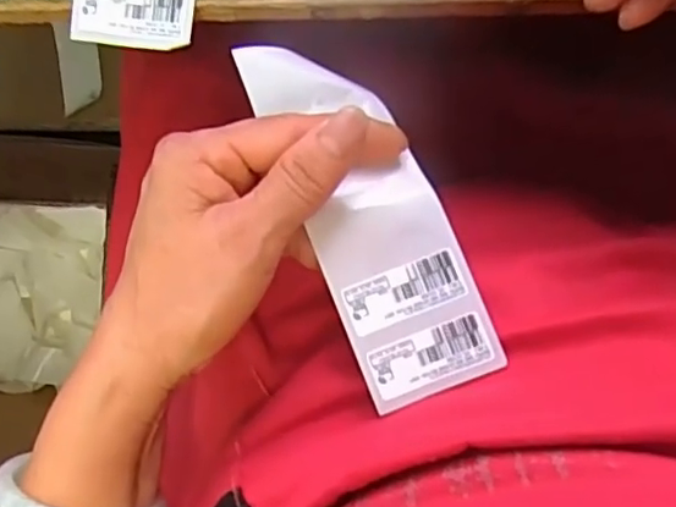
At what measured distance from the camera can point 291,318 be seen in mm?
344

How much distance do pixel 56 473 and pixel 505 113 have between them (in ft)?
1.009

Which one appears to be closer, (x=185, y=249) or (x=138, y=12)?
(x=185, y=249)

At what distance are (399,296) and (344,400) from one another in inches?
1.87

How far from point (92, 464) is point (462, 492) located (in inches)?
5.06

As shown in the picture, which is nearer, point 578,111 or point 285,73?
point 285,73

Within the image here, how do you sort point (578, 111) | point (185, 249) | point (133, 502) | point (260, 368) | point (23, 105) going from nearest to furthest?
1. point (185, 249)
2. point (133, 502)
3. point (260, 368)
4. point (578, 111)
5. point (23, 105)

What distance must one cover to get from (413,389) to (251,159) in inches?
4.13

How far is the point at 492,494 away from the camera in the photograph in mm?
228

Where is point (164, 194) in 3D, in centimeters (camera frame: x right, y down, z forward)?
(-6.1, -2.1, 24.6)

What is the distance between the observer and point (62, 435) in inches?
9.72

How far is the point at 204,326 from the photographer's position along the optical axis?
241 mm

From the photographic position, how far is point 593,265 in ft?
0.996

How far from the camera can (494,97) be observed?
0.424 m

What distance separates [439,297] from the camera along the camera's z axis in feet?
0.899

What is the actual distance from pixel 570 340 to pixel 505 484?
0.066 m

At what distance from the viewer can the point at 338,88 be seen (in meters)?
0.291

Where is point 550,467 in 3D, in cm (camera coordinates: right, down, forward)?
(6.4, 6.5, 22.4)

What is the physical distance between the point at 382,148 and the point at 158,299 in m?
0.104

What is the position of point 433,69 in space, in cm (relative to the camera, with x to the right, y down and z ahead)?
(5.5, -10.8, 43.2)

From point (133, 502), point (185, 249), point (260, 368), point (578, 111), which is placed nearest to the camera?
point (185, 249)

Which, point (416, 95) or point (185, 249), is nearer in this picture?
point (185, 249)

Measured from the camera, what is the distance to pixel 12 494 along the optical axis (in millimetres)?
253
